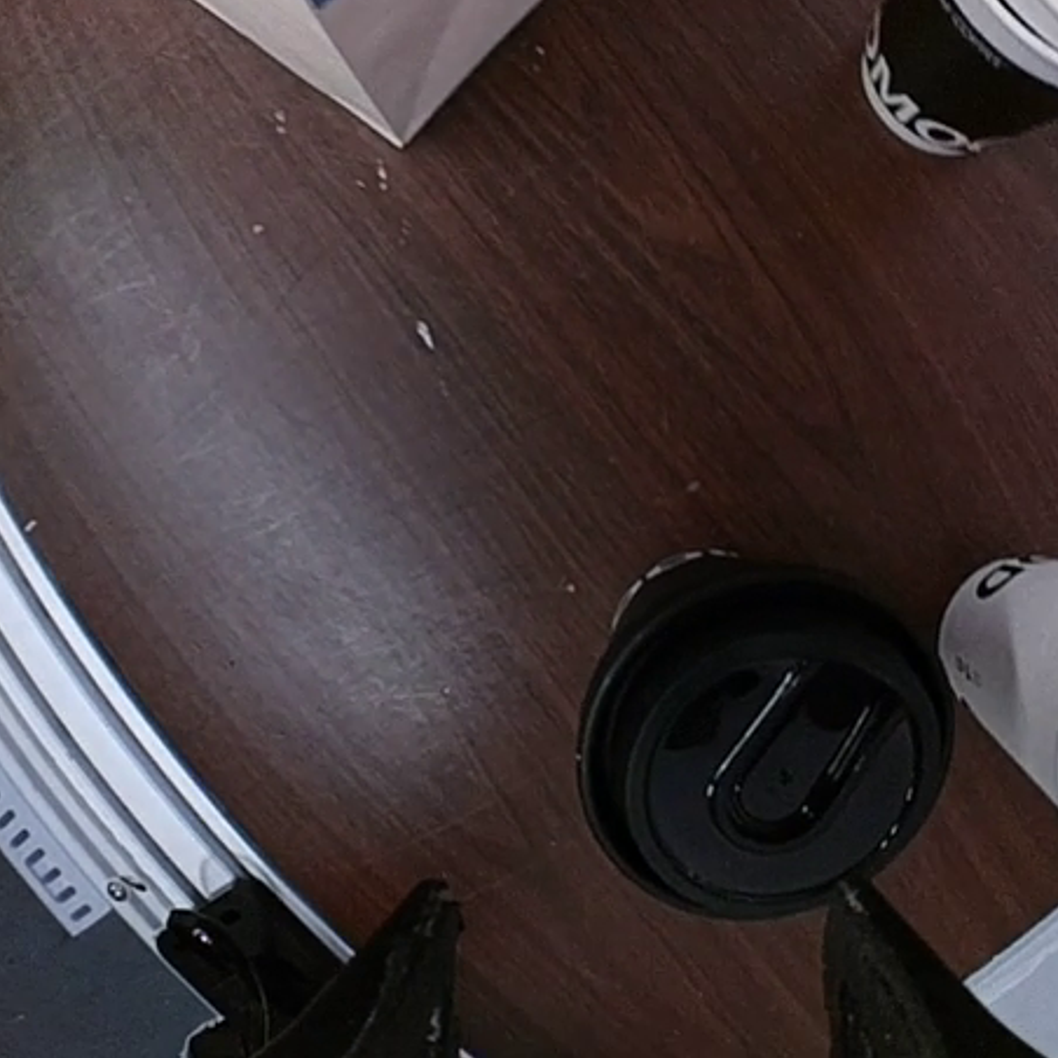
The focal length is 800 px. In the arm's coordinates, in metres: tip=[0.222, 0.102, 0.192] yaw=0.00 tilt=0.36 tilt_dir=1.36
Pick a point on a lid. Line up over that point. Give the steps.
Lid: pixel (766, 722)
Where the gripper would land: (616, 749)
Offset right in the image ≈ 0.030 m
Offset up in the image ≈ 0.005 m
Image right, in the arm's axes = (cos(yaw), sin(yaw)) = (cos(0.00), sin(0.00)) = (1.000, 0.000)
Image up, in the arm's axes = (-sin(yaw), cos(yaw)) = (0.000, 1.000)
Move = offset right × image right + offset up × image up = 0.030 × (1.000, 0.000) + 0.005 × (0.000, 1.000) = (0.030, 0.005) m
New position = tip + move = (0.222, 0.102) + (0.030, 0.005) = (0.252, 0.107) m
Distance to move = √(0.030² + 0.005²) = 0.030 m
Lined up before moving (within 0.02 m)? 0.030 ≥ 0.02, so no
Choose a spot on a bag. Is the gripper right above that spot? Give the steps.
Bag: pixel (387, 26)
Where the gripper would land: (616, 749)
Offset right in the image ≈ -0.057 m
Offset up in the image ≈ 0.180 m
Image right, in the arm's axes = (cos(yaw), sin(yaw)) = (cos(0.00), sin(0.00)) = (1.000, 0.000)
Image up, in the arm's axes = (-sin(yaw), cos(yaw)) = (0.000, 1.000)
Move = offset right × image right + offset up × image up = -0.057 × (1.000, 0.000) + 0.180 × (0.000, 1.000) = (-0.057, 0.180) m
New position = tip + move = (0.222, 0.102) + (-0.057, 0.180) = (0.165, 0.282) m
Distance to move = √((-0.057)² + 0.180²) = 0.189 m
Lined up (within 0.02 m)? 0.189 ≥ 0.02, so no
